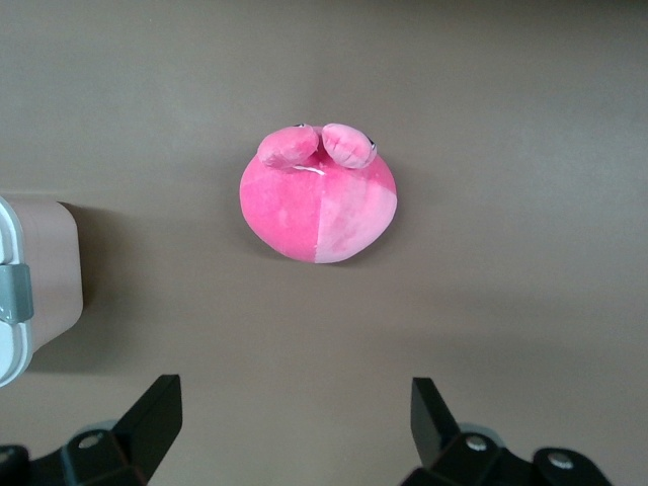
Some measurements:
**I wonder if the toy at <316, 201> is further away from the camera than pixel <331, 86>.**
No.

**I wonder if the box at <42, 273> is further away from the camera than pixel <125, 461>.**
Yes.

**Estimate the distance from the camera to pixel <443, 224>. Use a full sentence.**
Looking through the camera, pixel <443, 224> is about 513 millimetres away.

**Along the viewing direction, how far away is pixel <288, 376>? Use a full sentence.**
Pixel <288, 376> is at a depth of 553 millimetres.

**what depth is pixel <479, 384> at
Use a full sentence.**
The distance from the camera to pixel <479, 384> comes out to 541 millimetres.

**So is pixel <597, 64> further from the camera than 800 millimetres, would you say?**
No.

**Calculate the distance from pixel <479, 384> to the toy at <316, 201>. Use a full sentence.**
The 3D distance between pixel <479, 384> and the toy at <316, 201> comes to 352 millimetres.

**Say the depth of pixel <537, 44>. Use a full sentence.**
From where the picture was taken, pixel <537, 44> is about 476 millimetres away.

